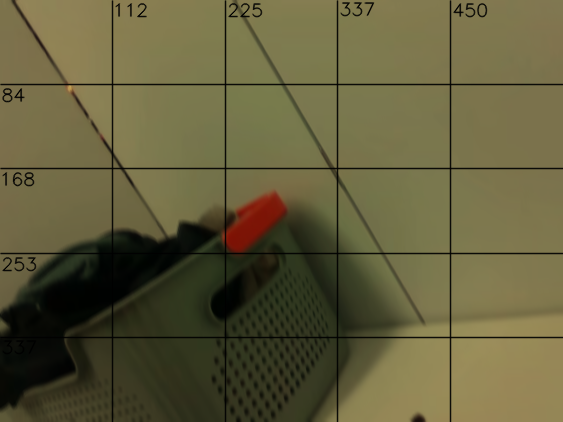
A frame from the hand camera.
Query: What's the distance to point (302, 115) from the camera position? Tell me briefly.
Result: 54.1 centimetres from the camera.
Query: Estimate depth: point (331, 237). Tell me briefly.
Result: The depth is 59.4 centimetres.
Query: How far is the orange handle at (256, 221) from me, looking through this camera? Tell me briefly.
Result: I'd say 50.4 centimetres.
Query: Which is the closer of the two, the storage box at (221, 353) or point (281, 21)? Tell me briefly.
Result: The storage box at (221, 353) is closest.
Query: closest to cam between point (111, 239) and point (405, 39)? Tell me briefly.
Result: That would be point (405, 39).
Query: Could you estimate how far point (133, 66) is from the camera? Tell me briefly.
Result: Roughly 67.9 centimetres from the viewpoint.
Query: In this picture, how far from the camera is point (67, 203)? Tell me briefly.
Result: Roughly 75.9 centimetres.
